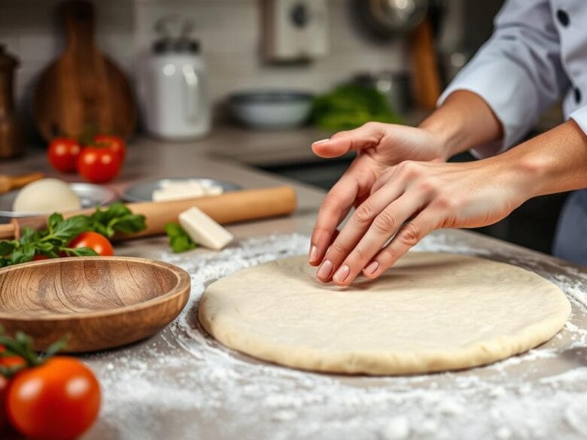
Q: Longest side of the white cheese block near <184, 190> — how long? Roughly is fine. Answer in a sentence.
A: It's 0.1 m long.
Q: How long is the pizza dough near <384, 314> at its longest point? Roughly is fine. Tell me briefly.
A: Probably 0.4 m.
